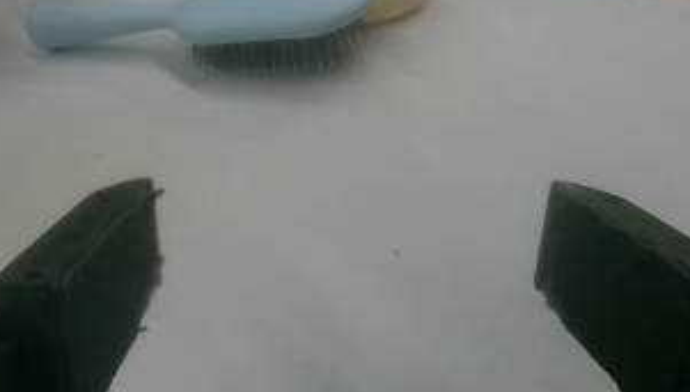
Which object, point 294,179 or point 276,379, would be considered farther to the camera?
point 294,179

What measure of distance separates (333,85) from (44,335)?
239 millimetres

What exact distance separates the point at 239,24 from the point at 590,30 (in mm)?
226

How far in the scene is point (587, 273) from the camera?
89 mm

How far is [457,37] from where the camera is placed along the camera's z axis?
0.324m

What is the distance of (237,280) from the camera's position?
0.189 meters

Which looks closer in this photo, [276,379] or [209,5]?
[276,379]

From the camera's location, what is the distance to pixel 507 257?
199mm

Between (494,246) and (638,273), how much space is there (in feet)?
0.410

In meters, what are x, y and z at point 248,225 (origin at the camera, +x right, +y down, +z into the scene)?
(-0.041, 0.013, 0.209)

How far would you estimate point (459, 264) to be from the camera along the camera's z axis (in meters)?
0.196

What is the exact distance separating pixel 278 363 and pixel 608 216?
0.381 ft

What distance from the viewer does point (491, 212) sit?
0.706ft

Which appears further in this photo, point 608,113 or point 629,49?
point 629,49

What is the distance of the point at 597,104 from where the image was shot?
0.889 ft

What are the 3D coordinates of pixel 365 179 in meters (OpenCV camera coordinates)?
(0.009, -0.008, 0.229)

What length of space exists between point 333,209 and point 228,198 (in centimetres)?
4.8

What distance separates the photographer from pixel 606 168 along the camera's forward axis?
9.26 inches

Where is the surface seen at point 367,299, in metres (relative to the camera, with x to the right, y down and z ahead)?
(0.008, 0.037, 0.184)

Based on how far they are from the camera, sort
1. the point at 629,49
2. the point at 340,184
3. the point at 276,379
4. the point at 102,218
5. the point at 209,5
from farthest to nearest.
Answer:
the point at 629,49
the point at 209,5
the point at 340,184
the point at 276,379
the point at 102,218

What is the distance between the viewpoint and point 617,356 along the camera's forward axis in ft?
0.275

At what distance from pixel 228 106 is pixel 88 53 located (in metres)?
0.124

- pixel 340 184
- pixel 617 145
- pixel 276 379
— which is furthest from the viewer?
pixel 617 145
